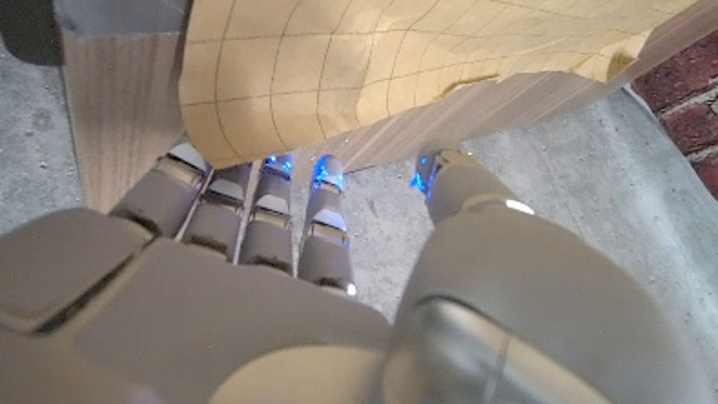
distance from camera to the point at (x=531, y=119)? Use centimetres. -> 59.4 cm
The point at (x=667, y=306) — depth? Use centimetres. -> 63.4 cm
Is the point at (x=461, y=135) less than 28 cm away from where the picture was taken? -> no
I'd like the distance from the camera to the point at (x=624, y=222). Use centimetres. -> 65.6 cm
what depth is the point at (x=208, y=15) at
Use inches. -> 5.0 in
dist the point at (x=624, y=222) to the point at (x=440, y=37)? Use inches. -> 21.9 in
